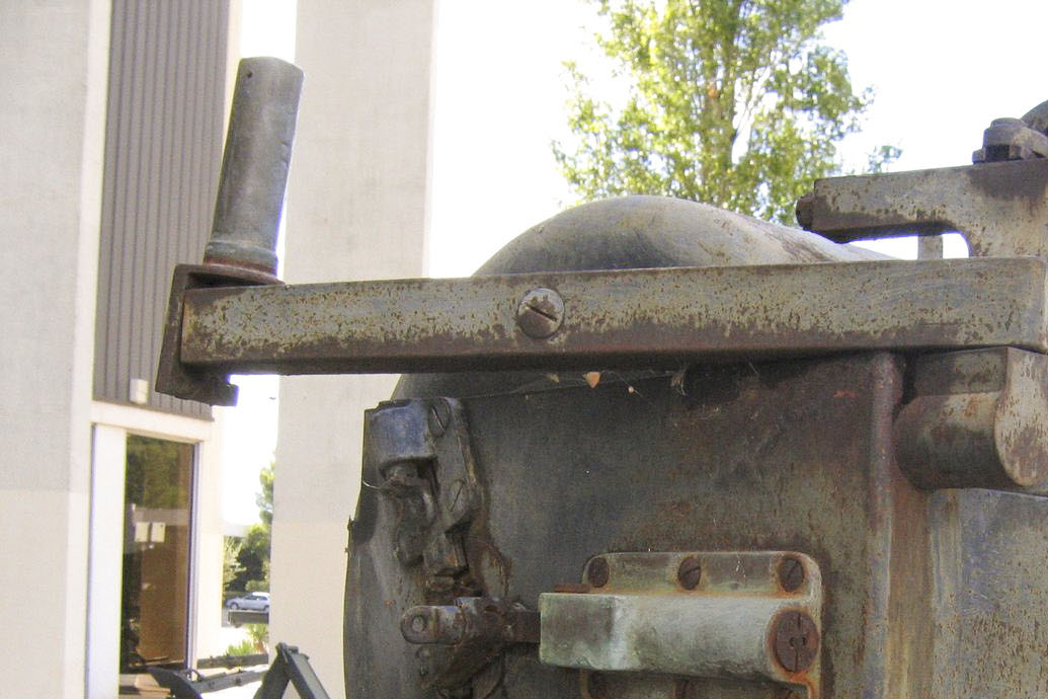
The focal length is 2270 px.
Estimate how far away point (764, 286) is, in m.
1.19
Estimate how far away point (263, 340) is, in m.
1.23
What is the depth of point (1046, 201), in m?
1.22
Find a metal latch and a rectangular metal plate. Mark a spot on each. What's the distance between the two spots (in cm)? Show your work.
Metal latch: pixel (693, 635), depth ≈ 119.2 cm
Rectangular metal plate: pixel (635, 318), depth ≈ 120.1 cm
Gap in the image plane ≈ 17.0 cm
Depth gap = 120.1 − 119.2 = 0.9 cm
Straight-line distance = √(gap in the image plane² + depth gap²) = √(17.0² + 0.9²) = 17.0 cm
